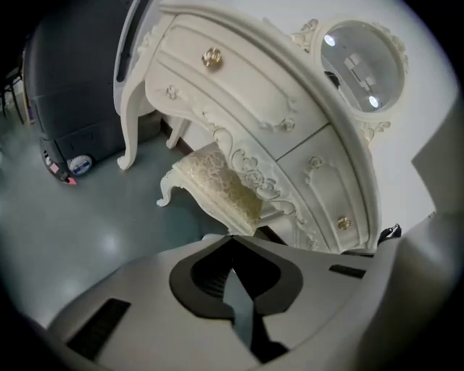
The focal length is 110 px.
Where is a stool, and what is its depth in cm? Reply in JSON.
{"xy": [217, 188], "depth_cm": 34.4}
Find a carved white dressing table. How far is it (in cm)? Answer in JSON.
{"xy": [254, 95], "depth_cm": 14.8}
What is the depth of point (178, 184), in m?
0.355
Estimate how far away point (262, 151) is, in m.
0.200
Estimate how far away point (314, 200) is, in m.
0.206
